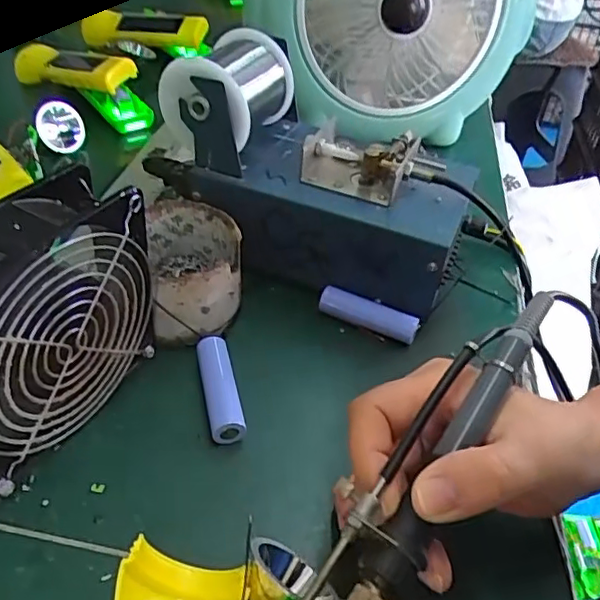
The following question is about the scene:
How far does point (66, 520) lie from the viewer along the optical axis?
0.28 m

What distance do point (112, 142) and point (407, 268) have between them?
0.36 m

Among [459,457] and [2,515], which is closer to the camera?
[459,457]

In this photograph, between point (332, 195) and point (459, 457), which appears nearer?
point (459, 457)

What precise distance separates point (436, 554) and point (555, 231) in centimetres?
63.3

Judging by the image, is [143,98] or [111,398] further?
[143,98]

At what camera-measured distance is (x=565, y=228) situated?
76.4 cm

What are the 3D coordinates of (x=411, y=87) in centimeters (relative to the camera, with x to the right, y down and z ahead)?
(12.1, -23.0, 64.5)

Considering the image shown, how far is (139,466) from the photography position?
303mm

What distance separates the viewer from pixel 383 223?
367 mm

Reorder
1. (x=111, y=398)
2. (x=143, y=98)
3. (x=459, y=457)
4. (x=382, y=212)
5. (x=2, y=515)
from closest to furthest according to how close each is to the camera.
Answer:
1. (x=459, y=457)
2. (x=2, y=515)
3. (x=111, y=398)
4. (x=382, y=212)
5. (x=143, y=98)

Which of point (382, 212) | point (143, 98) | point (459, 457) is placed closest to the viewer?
point (459, 457)

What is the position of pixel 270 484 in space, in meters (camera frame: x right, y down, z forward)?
(-0.015, 0.096, 0.308)

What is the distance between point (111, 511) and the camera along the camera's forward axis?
0.28 m

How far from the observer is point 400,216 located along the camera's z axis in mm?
377

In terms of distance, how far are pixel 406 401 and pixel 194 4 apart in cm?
118.0

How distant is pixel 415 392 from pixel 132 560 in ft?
0.44

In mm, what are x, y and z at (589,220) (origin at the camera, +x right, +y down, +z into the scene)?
(370, -102, 760)

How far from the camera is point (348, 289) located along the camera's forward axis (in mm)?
396

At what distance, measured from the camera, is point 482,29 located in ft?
1.84

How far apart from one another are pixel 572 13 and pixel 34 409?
6.054ft

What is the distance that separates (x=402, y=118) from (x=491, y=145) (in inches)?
6.12

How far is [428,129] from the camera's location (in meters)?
0.59
